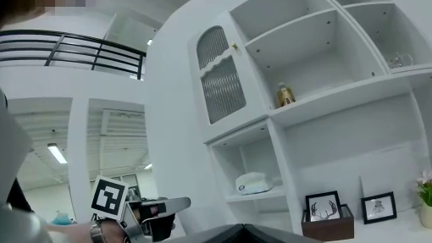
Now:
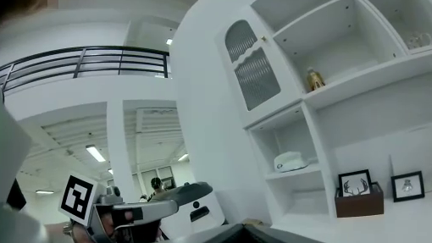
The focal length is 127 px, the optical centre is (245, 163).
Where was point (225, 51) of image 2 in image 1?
[195, 57]
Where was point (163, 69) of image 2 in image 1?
[138, 69]
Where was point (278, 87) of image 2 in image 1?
[243, 101]
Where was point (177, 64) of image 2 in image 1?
[151, 67]
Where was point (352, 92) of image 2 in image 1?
[323, 111]
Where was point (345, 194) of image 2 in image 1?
[312, 217]
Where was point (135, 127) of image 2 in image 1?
[100, 129]
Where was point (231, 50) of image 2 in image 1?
[201, 56]
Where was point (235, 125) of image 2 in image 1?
[197, 139]
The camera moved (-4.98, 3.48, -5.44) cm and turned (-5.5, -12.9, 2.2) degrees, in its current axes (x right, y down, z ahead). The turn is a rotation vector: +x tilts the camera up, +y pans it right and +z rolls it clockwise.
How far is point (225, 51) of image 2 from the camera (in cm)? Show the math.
Same point in image 1: (195, 57)
Lens distortion: too large to triangulate
Depth ≈ 56.6 cm
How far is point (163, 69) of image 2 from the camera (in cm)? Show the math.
Same point in image 1: (138, 69)
Lens distortion: too large to triangulate
Depth ≈ 183.0 cm
